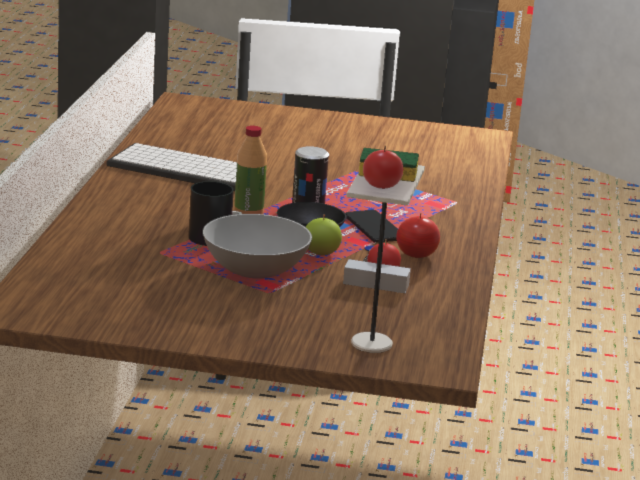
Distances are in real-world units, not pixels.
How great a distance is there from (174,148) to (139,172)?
6.91 inches

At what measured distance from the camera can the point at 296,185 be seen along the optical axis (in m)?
3.166

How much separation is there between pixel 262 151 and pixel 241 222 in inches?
7.73

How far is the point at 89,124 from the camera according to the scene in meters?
3.345

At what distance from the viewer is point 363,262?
9.479ft

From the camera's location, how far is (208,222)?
2.977m

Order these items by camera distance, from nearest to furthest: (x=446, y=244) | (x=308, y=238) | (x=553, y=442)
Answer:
(x=308, y=238) → (x=446, y=244) → (x=553, y=442)

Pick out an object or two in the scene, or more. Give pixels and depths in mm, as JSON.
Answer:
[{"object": "keyboard", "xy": [174, 164], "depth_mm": 3345}, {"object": "phone", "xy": [371, 225], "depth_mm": 3127}]

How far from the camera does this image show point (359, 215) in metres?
3.172

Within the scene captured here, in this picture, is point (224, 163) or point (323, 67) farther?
point (323, 67)

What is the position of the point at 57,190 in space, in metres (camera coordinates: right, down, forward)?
(-0.516, -0.097, 3.170)

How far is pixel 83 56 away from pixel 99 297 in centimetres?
216.4

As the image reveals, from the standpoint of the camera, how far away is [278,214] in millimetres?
3067

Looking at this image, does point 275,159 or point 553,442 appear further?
point 553,442

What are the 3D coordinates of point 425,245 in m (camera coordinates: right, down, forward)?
(0.194, 0.010, 2.974)

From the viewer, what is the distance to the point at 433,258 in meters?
3.016

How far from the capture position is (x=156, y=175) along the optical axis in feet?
10.900

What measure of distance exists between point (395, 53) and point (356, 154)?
2.508ft
